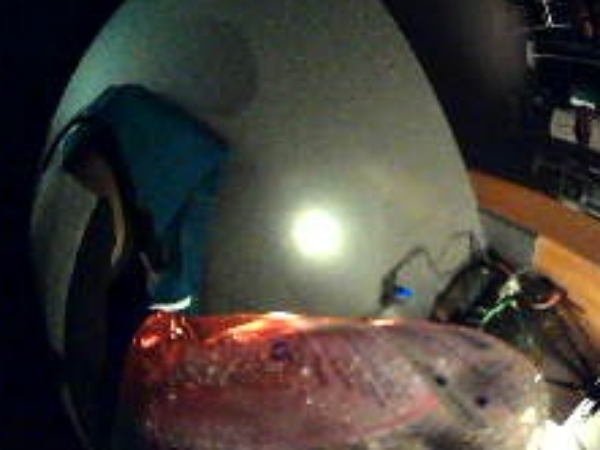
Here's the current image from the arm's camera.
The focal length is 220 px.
Give me the range from the camera to the spot at pixel 321,207. Use cm. Round it. Leave out the unit.
36
Please verify whether the lens is less than 10 cm from the spot at pixel 346,50. (yes/no)
no
Which has the lower depth value, the spot at pixel 280,296 or the spot at pixel 313,155?
spot at pixel 313,155
